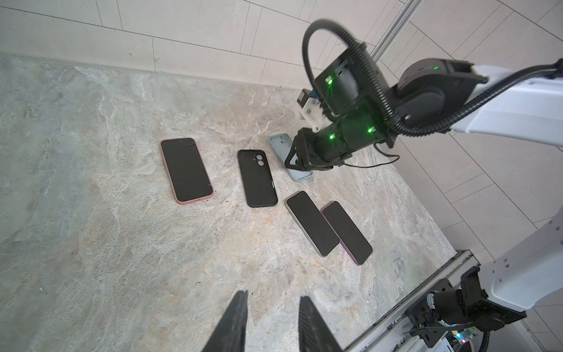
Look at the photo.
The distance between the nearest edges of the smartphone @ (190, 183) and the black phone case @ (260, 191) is 7.5cm.
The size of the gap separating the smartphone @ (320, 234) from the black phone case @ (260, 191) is 2.2cm.
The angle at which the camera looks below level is 46°.
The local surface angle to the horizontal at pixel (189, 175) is 0°.
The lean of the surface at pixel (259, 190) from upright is 90°.
